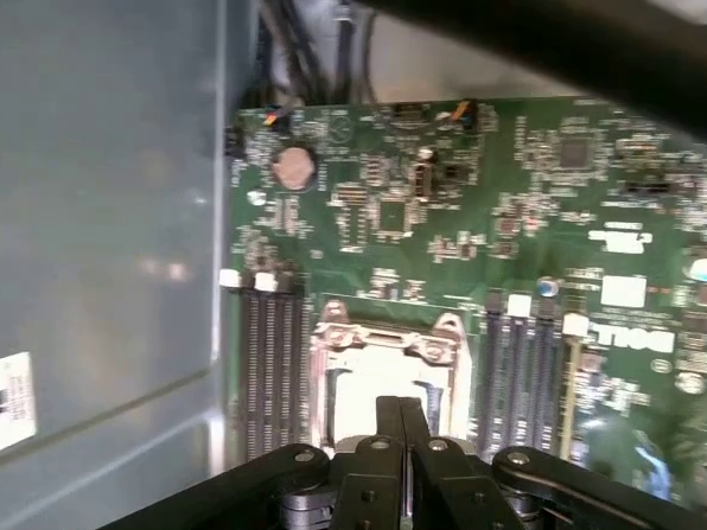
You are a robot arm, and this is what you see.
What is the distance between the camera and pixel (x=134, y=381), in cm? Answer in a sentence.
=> From where the picture was taken, pixel (x=134, y=381) is about 20.0cm away.
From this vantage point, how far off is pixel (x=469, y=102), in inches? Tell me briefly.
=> The distance between the lens and pixel (x=469, y=102) is 7.5in.
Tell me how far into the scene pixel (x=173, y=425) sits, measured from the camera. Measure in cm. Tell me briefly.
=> In camera coordinates, pixel (x=173, y=425) has a depth of 22.7cm.
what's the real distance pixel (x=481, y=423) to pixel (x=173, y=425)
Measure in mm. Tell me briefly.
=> The distance of pixel (x=481, y=423) from pixel (x=173, y=425) is about 145mm.
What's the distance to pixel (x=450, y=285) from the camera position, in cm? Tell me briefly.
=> Looking through the camera, pixel (x=450, y=285) is about 20.4cm away.
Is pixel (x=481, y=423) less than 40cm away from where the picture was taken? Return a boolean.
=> True
